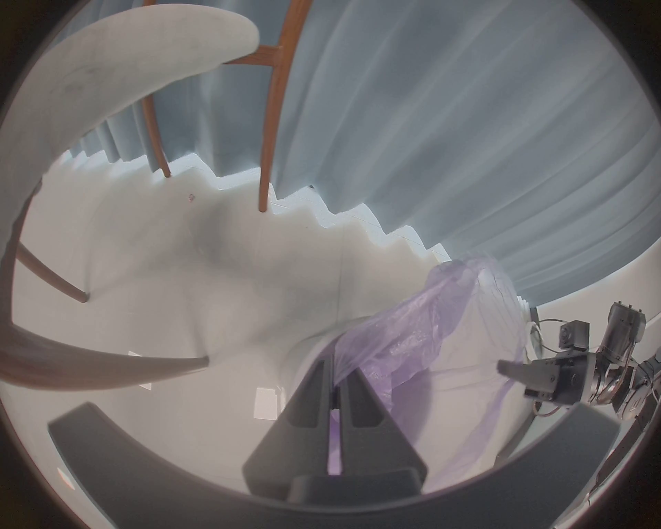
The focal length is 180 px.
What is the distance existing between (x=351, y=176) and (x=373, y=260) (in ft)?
0.923

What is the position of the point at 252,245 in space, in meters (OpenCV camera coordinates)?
(-0.205, -0.053, 0.447)

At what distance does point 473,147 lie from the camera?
32.1 cm

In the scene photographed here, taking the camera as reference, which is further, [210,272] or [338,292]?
[338,292]

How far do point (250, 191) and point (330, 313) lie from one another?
0.433 meters

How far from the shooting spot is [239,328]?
364 mm

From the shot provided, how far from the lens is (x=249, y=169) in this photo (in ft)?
1.704

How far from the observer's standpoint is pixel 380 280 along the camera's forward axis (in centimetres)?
57.5

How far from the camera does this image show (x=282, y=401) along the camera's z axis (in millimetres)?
345

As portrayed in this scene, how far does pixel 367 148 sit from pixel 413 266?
478 mm

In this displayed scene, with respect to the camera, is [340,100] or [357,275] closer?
[340,100]

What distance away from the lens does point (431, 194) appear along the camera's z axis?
451mm

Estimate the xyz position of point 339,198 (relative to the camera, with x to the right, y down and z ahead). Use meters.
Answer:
(0.025, -0.197, 0.507)

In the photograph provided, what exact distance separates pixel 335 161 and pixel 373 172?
0.347 ft

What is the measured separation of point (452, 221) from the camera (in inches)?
21.82

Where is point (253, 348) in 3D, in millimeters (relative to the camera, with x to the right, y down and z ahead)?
(-172, 185, 359)

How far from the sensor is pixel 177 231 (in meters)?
0.376

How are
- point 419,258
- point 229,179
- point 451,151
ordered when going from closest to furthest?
point 451,151 < point 229,179 < point 419,258

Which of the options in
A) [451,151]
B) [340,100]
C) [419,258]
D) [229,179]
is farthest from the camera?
[419,258]

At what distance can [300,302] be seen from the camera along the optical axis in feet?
1.449

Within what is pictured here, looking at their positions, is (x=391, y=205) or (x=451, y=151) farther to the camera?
(x=391, y=205)

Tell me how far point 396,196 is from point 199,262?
0.588 m

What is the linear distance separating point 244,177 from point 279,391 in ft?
2.022
